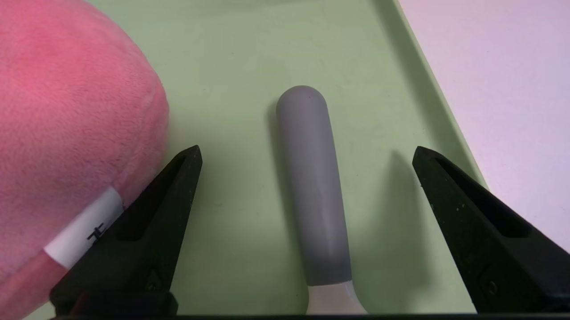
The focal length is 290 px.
Input: Can u tell how long the grey handle is
[m] Round it. Format: JSON
Output: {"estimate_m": 0.08}
Input: To pick up the grey handle, how wide is it across? [m] Round it. Format: JSON
Output: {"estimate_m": 0.02}
Input: The tray and the peach: which is further from the camera? Format: JSON
Output: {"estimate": "tray"}
Input: Taking depth into account, what's the distance between the tray near column 231, row 67 and the grey handle near column 311, row 187? [m] Round it. Format: JSON
Output: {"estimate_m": 0.09}
